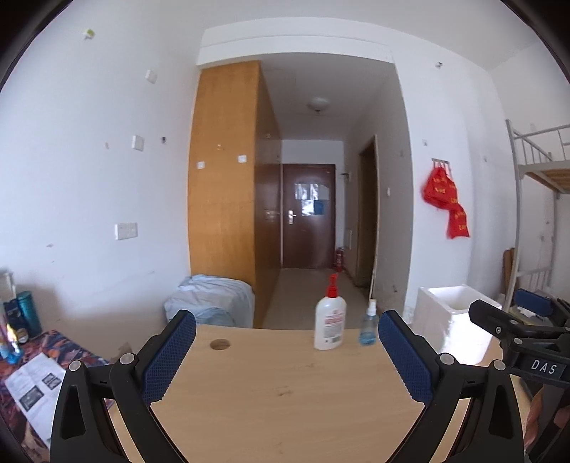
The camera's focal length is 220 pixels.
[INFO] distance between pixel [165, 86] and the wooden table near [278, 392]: 184 centimetres.
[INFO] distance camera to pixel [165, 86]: 108 centimetres.
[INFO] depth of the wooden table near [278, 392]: 37 centimetres.
